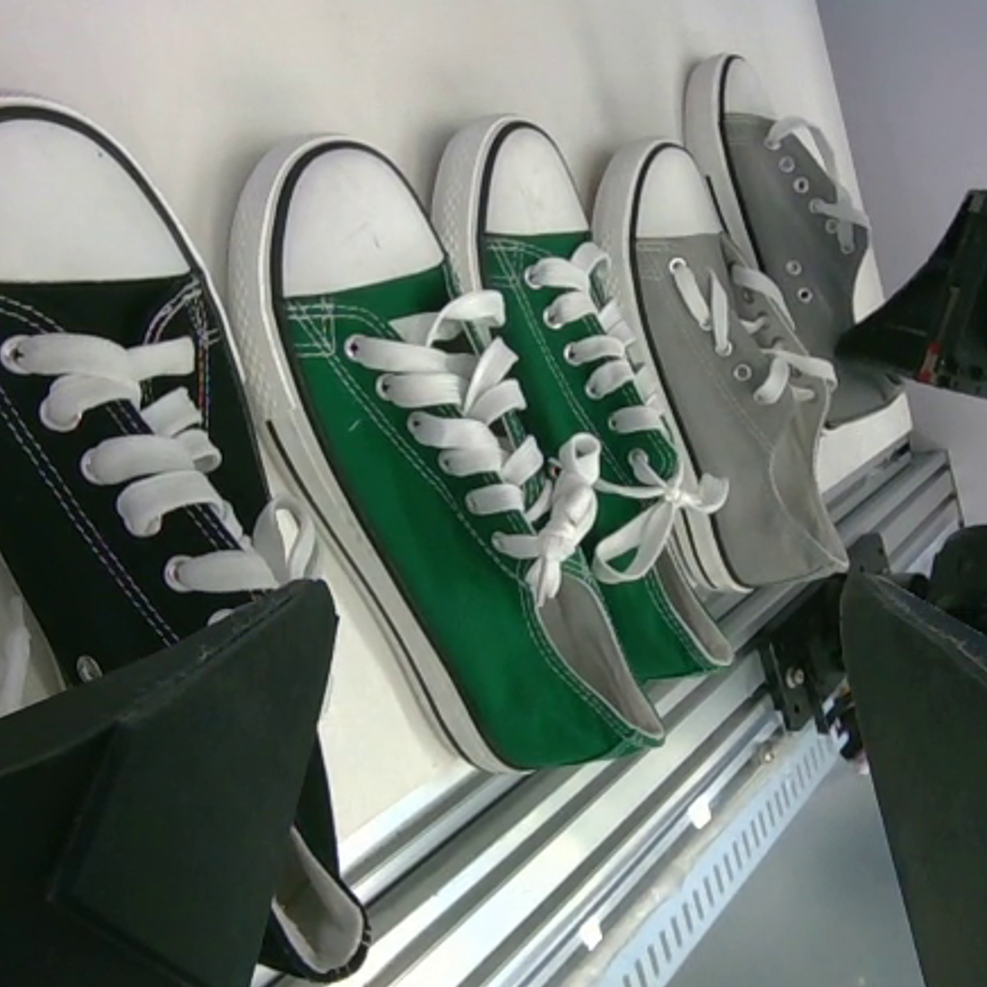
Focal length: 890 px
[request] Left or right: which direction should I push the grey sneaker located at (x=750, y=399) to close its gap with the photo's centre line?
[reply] left
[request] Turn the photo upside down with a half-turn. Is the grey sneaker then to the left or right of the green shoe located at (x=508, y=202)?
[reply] left
